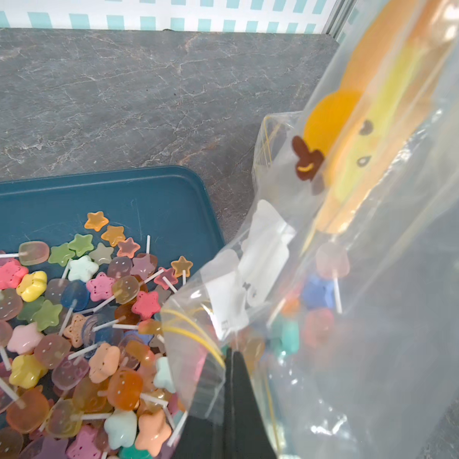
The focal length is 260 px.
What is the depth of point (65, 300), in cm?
21.4
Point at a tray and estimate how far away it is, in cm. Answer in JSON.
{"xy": [9, 215], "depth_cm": 24.9}
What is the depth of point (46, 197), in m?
0.267
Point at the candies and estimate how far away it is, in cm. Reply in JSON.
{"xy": [49, 337], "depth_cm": 19.7}
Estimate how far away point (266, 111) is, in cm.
43.5
